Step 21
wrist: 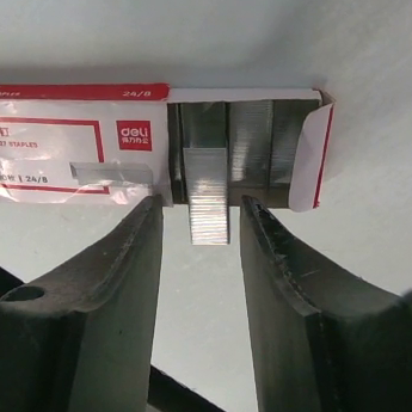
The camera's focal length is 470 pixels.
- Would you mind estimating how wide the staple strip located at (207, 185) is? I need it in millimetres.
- 13 millimetres
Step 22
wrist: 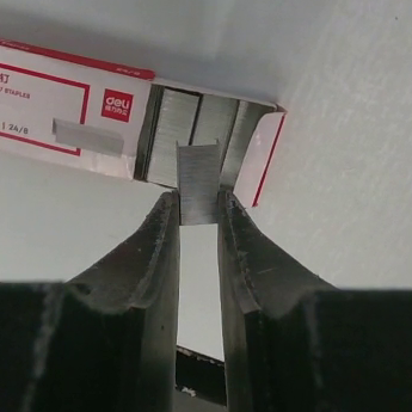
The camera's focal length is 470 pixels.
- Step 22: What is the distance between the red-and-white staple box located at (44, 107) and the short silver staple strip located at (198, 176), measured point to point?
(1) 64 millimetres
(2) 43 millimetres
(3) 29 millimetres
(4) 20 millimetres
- 1
